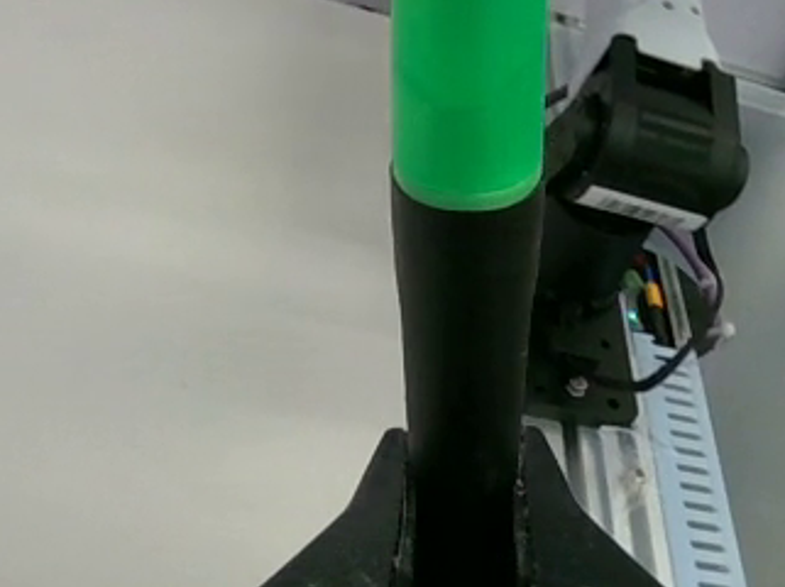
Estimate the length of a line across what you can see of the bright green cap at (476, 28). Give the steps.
Physical span ≈ 1.5 cm
Endpoints: (392, 28), (546, 28)
Span in pixels = 546 - 392 = 154 px
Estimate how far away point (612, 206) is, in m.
0.45
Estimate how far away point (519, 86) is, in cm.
9.2
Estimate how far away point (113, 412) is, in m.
0.41
